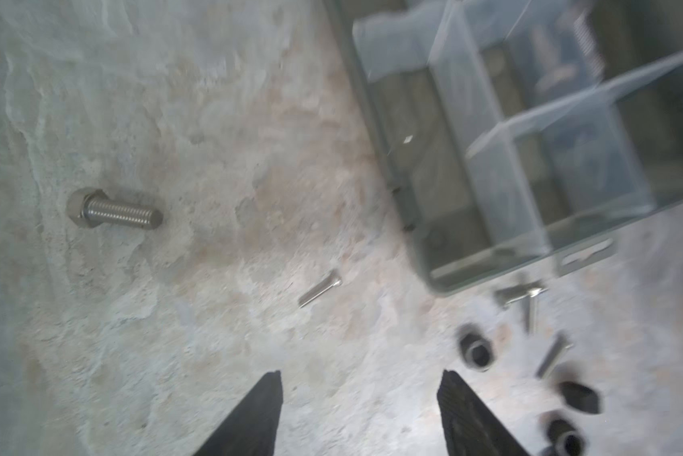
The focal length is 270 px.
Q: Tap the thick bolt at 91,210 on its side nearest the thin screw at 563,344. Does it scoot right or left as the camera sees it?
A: Left
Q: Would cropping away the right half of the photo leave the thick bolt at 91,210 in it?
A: Yes
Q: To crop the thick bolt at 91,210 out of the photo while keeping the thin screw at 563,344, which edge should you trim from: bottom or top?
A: Top
